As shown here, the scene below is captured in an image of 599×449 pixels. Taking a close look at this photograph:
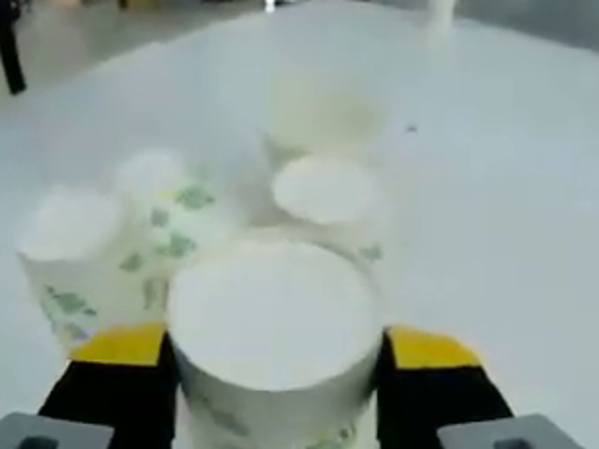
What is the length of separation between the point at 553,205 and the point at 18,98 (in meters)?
0.706

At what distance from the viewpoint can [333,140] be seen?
231 millimetres

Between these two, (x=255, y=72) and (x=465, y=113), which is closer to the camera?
(x=465, y=113)

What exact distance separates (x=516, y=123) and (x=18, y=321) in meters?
0.512

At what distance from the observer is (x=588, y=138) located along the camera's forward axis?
15.80 inches

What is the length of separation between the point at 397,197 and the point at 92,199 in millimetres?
229

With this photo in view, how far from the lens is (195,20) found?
4.473 meters

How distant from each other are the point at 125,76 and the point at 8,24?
26.6 centimetres

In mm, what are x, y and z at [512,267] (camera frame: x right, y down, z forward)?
(147, 35, 259)

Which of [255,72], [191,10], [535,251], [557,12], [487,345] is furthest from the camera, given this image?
[191,10]

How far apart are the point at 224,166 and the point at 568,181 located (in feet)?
1.071

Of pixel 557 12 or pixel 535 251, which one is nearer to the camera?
pixel 535 251

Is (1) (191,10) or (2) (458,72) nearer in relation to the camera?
(2) (458,72)

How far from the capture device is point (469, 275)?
257mm

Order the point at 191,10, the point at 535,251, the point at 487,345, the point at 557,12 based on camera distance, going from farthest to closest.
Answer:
the point at 191,10
the point at 557,12
the point at 535,251
the point at 487,345

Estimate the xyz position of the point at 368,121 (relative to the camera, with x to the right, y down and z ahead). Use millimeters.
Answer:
(42, -60, 238)

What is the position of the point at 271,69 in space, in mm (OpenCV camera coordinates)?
(-39, -223, 564)

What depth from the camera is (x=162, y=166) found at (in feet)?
0.737

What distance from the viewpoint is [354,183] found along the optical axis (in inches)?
7.54

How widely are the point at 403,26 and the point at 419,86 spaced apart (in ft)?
1.215

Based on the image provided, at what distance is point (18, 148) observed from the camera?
38.6cm

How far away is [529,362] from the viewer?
7.90 inches

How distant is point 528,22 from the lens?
30.64 inches
